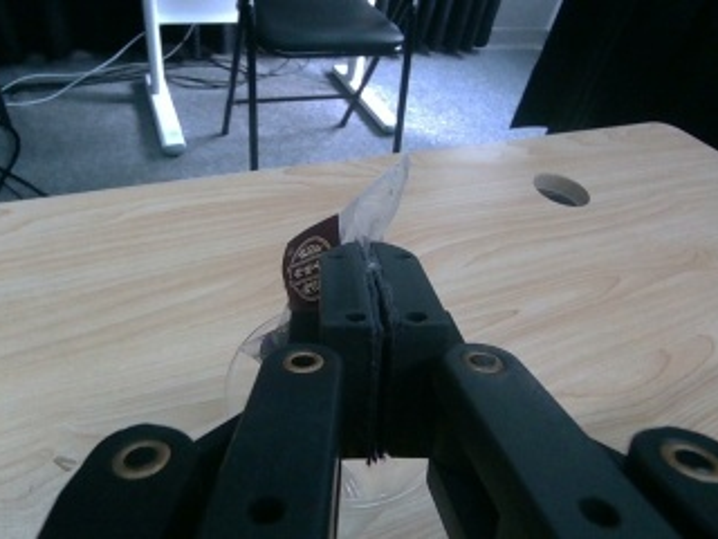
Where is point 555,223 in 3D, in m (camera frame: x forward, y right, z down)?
(0.403, 0.156, -0.037)

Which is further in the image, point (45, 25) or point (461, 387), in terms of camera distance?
point (45, 25)

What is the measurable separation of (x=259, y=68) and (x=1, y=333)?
5.941 ft

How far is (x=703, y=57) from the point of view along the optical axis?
1.148 metres

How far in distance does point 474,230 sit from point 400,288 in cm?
29.7

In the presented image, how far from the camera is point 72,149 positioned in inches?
52.26

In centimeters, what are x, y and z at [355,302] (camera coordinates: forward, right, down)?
(8.8, -0.1, 0.6)

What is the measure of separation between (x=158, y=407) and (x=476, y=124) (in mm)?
1793

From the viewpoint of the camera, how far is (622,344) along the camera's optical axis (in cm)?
31.8

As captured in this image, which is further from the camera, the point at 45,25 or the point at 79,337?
the point at 45,25

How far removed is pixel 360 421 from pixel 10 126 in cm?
164.6

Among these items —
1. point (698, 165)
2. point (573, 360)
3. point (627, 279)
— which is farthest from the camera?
point (698, 165)

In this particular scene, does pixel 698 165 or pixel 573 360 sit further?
pixel 698 165

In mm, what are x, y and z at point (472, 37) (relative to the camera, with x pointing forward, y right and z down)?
(2306, 521, -1079)

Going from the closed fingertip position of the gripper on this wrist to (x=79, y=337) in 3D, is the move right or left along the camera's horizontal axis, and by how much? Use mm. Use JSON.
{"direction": "left", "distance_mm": 149}

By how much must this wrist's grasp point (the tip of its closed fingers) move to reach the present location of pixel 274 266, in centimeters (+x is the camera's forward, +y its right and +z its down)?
(19.8, -5.5, -1.0)

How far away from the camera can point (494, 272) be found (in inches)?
13.62

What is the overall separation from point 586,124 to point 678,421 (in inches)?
50.73

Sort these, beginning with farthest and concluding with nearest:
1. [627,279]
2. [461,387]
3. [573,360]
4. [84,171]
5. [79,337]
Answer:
[84,171] → [627,279] → [573,360] → [79,337] → [461,387]

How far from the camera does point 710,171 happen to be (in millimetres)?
519

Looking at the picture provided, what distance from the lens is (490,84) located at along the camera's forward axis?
213.2cm

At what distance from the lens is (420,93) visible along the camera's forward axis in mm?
1950

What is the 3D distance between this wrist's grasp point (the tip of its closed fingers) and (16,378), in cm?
20.7

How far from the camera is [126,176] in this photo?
1285 mm

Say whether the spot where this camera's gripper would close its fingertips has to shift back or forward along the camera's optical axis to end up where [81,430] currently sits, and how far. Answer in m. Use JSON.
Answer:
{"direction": "forward", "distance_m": 0.100}

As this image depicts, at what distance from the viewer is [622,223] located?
0.421 metres

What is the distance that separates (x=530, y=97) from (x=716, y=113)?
0.461m
